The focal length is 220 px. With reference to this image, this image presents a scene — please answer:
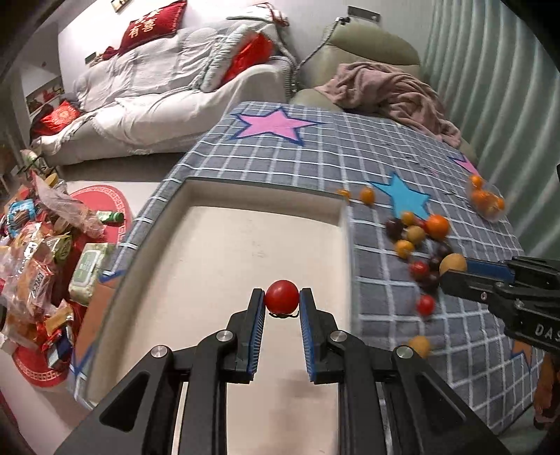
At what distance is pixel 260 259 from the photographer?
0.224m

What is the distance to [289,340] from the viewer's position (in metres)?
0.174

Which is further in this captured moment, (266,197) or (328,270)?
(266,197)

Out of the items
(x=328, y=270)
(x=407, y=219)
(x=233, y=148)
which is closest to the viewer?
(x=328, y=270)

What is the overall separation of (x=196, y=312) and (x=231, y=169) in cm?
23.2

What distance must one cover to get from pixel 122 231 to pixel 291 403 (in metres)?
0.585

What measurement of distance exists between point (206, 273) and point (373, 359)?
181 mm

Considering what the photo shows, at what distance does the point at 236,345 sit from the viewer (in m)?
0.077

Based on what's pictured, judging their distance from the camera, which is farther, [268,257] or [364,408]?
[268,257]

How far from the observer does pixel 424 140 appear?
501 mm

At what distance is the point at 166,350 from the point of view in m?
0.065

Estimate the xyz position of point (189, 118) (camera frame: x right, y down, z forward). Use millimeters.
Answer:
(-468, -609, 887)

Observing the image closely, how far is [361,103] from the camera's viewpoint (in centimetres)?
78.4

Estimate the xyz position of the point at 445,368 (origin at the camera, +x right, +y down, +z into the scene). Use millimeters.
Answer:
(174, 138, 151)

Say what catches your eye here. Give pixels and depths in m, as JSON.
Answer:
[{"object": "sofa", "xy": [157, 91], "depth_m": 1.154}, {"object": "red cherry tomato", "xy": [281, 301], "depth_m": 0.115}, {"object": "dark-rimmed tray", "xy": [245, 245], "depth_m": 0.234}]

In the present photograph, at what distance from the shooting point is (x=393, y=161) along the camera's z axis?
1.267ft

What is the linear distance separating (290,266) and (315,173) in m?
0.179

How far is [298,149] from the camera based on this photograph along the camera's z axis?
1.234ft
